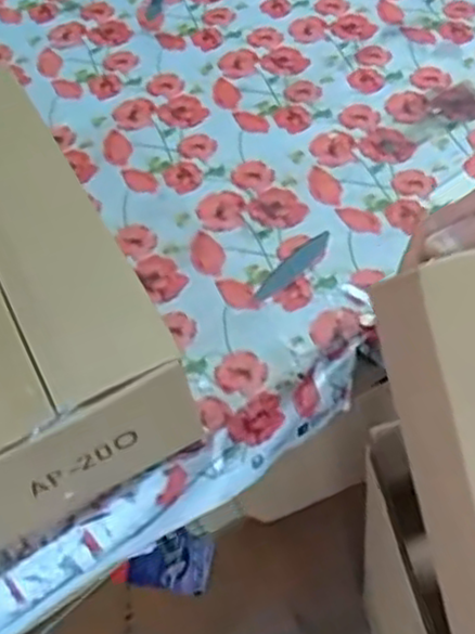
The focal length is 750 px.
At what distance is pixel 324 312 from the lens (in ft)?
2.042

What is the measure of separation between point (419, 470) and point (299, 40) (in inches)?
21.44

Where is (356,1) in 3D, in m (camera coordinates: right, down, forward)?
(0.146, -0.388, 0.886)

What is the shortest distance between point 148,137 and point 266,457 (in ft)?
1.189

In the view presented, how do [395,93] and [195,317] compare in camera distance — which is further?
[395,93]

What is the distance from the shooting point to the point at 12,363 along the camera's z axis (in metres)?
0.895

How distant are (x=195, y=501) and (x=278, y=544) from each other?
0.735 meters

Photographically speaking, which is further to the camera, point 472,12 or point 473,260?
point 472,12

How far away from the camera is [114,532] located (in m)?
0.576

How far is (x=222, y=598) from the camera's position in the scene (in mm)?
1266

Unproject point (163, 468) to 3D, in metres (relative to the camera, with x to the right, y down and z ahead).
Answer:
(-0.054, 0.111, 0.568)

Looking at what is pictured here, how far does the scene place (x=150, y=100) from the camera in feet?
2.654

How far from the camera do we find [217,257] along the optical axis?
0.674m

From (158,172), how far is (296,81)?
19.1cm

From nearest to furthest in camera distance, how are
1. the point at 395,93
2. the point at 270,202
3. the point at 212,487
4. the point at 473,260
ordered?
1. the point at 473,260
2. the point at 212,487
3. the point at 270,202
4. the point at 395,93

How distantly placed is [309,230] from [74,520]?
1.036ft

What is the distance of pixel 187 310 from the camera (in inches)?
25.23

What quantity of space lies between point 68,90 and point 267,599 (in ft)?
2.838

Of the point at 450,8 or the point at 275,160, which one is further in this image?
the point at 450,8

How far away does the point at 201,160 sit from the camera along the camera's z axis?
0.750 m

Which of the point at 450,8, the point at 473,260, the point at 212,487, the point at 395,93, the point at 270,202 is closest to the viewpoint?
the point at 473,260

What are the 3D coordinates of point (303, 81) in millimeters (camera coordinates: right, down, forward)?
(72, -258, 800)

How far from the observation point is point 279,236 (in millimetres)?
681
